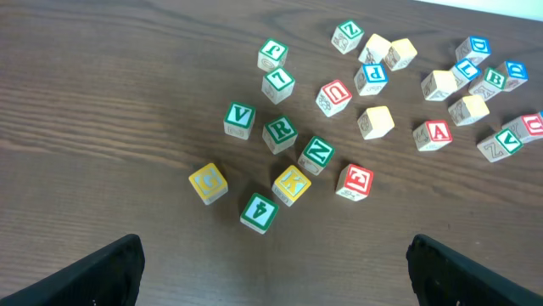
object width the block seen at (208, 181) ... 3.0 cm
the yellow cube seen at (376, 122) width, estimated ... 3.9 cm
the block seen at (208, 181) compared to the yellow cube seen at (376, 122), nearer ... The block
